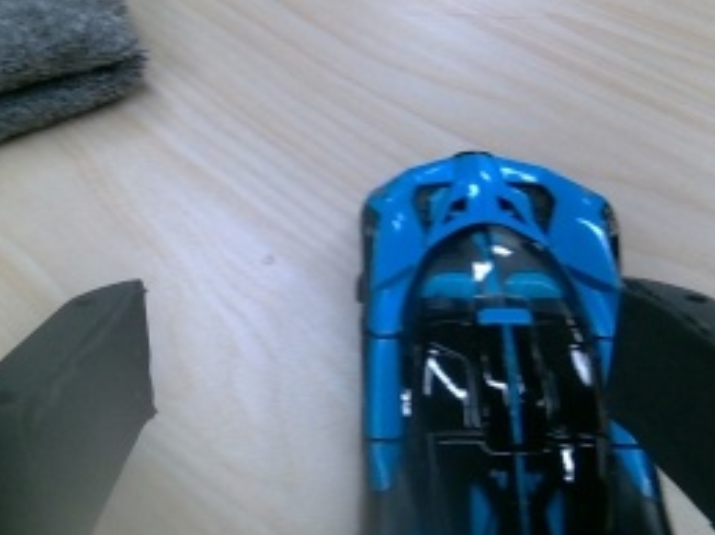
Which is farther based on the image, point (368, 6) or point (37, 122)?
point (368, 6)

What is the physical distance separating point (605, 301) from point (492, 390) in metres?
0.039

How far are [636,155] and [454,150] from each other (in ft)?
0.189

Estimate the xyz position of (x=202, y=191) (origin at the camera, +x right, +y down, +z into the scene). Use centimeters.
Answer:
(-5.2, -2.5, 19.9)

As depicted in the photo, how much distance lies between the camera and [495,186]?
0.163 meters

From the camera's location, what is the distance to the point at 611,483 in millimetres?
111

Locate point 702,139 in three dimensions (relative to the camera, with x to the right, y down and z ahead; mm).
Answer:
(111, -41, 199)

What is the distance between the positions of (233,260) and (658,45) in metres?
0.169

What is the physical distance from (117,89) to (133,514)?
14.6cm

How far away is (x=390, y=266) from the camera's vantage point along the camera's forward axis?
153 mm

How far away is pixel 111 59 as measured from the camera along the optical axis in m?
0.203

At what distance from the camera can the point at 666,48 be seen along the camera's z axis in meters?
0.219

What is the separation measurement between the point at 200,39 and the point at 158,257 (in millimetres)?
100

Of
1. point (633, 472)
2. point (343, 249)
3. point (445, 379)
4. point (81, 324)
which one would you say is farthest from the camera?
point (343, 249)

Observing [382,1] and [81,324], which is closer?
[81,324]

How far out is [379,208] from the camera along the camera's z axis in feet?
0.539

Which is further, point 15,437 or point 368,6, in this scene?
point 368,6

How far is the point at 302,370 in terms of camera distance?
16.7cm

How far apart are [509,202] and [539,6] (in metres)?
0.115

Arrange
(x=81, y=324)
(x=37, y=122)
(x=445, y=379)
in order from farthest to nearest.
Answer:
(x=37, y=122), (x=445, y=379), (x=81, y=324)

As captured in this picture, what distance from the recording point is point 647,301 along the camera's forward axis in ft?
0.298

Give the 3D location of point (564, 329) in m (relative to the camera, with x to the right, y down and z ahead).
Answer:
(0.046, 0.014, 0.136)

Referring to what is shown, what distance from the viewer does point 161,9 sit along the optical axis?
0.807ft
